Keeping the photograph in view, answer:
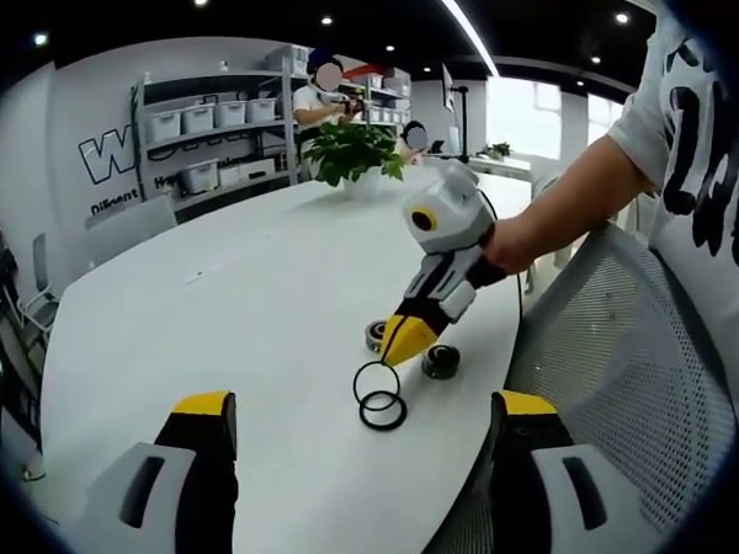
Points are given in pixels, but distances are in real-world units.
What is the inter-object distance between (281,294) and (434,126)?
5.584m

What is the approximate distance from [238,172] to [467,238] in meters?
2.629

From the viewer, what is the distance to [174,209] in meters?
1.648

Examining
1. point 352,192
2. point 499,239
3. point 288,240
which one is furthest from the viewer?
point 352,192

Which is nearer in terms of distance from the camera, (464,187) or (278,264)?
(464,187)

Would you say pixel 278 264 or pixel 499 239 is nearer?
pixel 499 239

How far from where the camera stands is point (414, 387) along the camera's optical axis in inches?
10.20

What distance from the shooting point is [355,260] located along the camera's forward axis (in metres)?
0.518

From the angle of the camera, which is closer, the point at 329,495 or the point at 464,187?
the point at 329,495

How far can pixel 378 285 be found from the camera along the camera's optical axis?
1.432 feet

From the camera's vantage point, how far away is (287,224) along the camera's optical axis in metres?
0.746

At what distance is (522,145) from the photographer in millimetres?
4031

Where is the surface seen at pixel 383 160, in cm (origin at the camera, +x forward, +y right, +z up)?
(86.5, 4.9, 41.4)

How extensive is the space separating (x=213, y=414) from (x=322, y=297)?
1.095ft

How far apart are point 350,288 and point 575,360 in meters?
0.345

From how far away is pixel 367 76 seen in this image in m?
2.944

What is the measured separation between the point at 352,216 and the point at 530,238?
60.1 cm

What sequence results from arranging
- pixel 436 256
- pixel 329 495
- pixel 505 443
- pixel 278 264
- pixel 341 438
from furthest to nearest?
pixel 278 264, pixel 436 256, pixel 341 438, pixel 329 495, pixel 505 443

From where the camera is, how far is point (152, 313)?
14.76 inches

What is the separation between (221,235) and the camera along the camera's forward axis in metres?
0.713

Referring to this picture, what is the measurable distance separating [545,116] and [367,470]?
5.789 meters

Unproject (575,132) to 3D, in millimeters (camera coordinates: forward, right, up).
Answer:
(3257, 3964, 2801)

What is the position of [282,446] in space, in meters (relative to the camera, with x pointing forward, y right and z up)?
(0.199, -0.083, -0.160)
